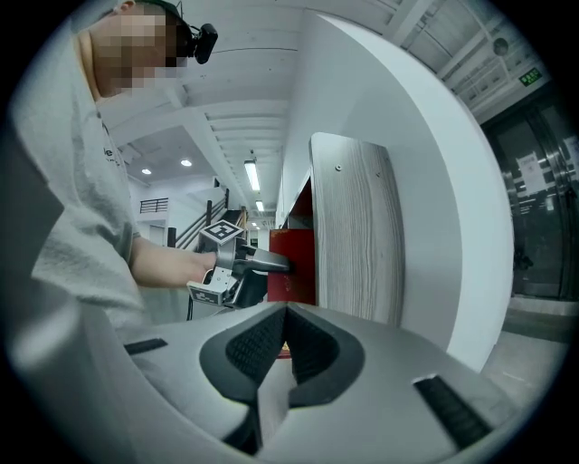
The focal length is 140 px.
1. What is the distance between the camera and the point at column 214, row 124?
Roughly 1743 millimetres from the viewpoint.
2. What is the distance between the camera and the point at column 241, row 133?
Roughly 2049 millimetres from the viewpoint.
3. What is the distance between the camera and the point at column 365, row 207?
Roughly 175 millimetres from the viewpoint.
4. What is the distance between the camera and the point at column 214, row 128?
Roughly 1822 millimetres from the viewpoint.
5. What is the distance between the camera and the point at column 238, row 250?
Roughly 233 millimetres from the viewpoint.
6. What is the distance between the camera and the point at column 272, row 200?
Roughly 5619 millimetres from the viewpoint.
